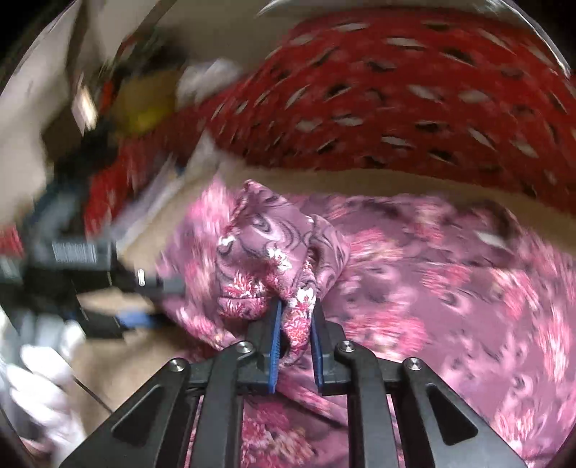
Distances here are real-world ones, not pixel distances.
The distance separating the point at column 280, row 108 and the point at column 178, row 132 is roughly 385 millimetres.
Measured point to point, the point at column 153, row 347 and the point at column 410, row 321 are 223 millimetres apart.
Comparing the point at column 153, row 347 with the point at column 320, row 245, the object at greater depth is the point at column 153, row 347.
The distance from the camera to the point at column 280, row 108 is 349 millimetres.
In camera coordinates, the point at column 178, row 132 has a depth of 544 millimetres.
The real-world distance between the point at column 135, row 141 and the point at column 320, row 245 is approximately 810 millimetres.
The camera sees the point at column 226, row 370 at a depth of 62 millimetres.
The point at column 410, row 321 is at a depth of 126 millimetres.
